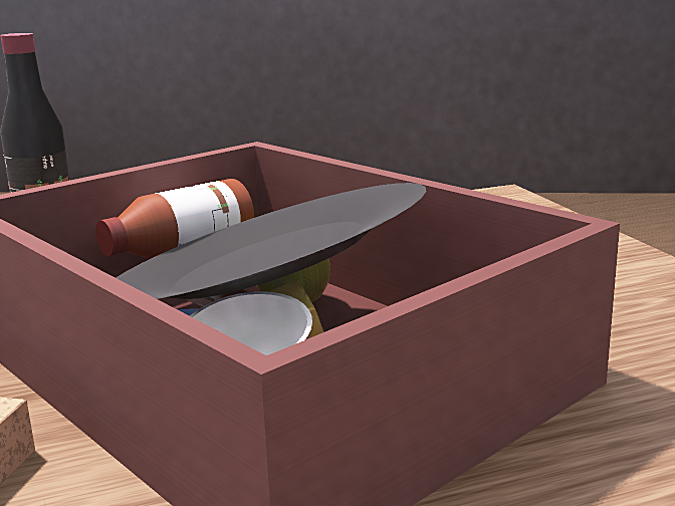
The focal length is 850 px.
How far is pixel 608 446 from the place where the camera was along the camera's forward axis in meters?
0.530

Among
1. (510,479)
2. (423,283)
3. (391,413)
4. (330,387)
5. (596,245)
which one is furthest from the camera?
(423,283)

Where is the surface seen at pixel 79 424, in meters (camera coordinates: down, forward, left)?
(0.115, 0.565, 0.172)

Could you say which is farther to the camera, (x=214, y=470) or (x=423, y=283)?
(x=423, y=283)

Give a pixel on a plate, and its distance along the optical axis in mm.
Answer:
(270,244), 656 mm

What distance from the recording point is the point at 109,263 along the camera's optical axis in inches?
29.59

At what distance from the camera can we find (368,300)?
2.473ft

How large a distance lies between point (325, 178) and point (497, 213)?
7.53 inches

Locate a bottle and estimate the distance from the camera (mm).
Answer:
[174, 218], 699 mm

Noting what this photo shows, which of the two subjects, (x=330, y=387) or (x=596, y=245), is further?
(x=596, y=245)

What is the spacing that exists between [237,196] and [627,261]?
0.388 m

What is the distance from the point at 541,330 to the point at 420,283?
0.185 metres

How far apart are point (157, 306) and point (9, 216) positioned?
11.29 inches

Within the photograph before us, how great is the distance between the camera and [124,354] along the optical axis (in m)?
0.483

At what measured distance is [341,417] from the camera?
16.56 inches

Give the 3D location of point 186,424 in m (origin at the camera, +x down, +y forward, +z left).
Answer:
(0.090, 0.446, 0.080)

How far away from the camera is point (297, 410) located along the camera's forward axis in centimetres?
39.9

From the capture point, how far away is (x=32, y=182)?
0.840 m

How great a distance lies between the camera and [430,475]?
19.06 inches
